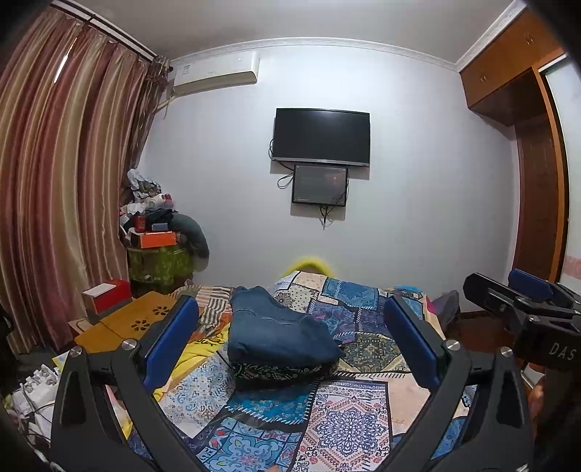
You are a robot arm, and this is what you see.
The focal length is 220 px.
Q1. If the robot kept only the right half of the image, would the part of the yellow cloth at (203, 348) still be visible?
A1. No

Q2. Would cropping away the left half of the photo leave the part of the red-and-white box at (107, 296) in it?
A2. No

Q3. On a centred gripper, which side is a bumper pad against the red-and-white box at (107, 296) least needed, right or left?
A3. Right

